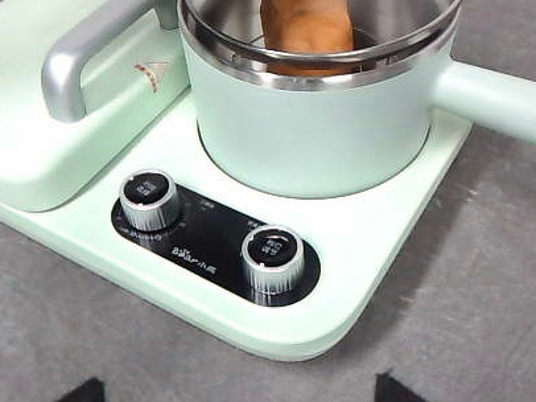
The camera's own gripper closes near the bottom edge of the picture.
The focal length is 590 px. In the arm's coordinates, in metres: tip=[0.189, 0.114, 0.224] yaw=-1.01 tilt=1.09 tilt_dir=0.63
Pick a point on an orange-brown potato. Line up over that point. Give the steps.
Orange-brown potato: pixel (305, 15)
Where the gripper would land: below the picture
Error right in the picture ≈ 0.030 m
Error up in the picture ≈ 0.258 m
Picture right, in the arm's axes = (cos(yaw), sin(yaw)) = (cos(-1.01), sin(-1.01)) = (0.532, -0.847)
Picture up, in the arm's axes = (-sin(yaw), cos(yaw)) = (0.847, 0.532)
Move = error right × picture right + error up × picture up = 0.030 × (0.532, -0.847) + 0.258 × (0.847, 0.532) = (0.234, 0.112) m
New position = tip + move = (0.189, 0.114) + (0.234, 0.112) = (0.423, 0.226) m
Length of the move = √(0.234² + 0.112²) = 0.259 m
Lined up before the move (within 0.02 m)? 0.259 ≥ 0.02, so no
